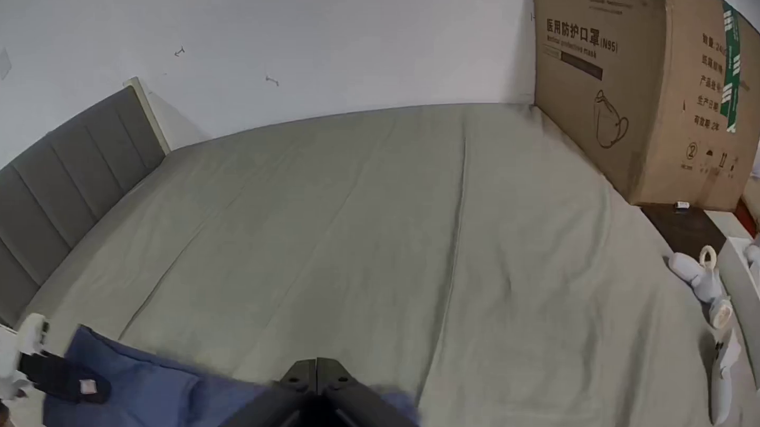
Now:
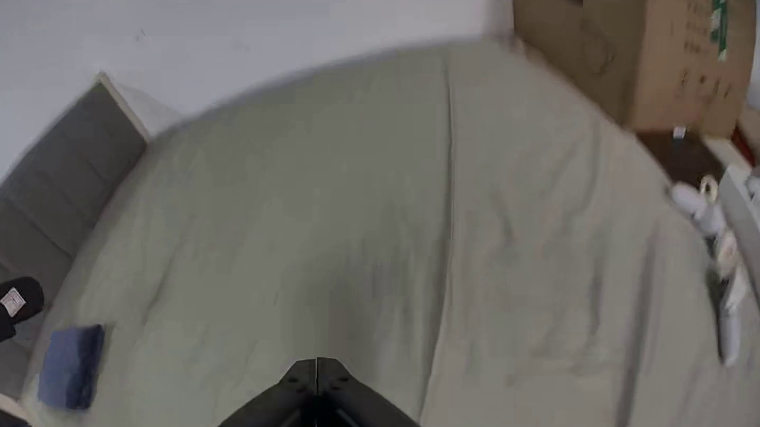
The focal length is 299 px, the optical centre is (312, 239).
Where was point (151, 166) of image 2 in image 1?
[166, 177]
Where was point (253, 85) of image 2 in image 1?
[279, 120]
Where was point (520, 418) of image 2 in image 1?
out of view
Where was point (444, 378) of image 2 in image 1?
[430, 420]
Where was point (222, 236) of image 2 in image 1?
[225, 254]
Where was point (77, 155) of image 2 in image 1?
[97, 150]
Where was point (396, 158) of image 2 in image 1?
[407, 206]
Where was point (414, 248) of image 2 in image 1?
[413, 291]
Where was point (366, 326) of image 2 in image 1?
[357, 360]
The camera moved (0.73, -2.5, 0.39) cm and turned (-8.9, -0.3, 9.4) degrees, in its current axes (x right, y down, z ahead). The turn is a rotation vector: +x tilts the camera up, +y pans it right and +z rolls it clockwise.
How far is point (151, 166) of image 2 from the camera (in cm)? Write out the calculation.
Same point in image 1: (166, 177)
Lens distortion: too large to triangulate
Depth by eye ≈ 92.3 cm
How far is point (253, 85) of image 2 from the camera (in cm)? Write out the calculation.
Same point in image 1: (279, 120)
Lens distortion: too large to triangulate
Depth by eye ≈ 99.1 cm
